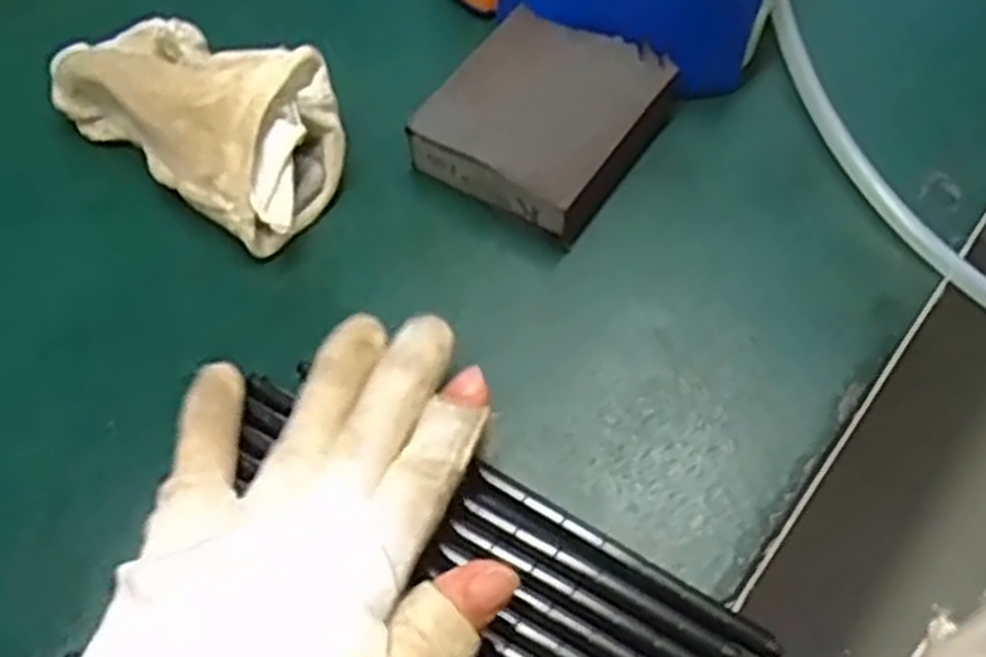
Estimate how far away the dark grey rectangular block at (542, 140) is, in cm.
36.1
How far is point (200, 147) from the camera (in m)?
0.32
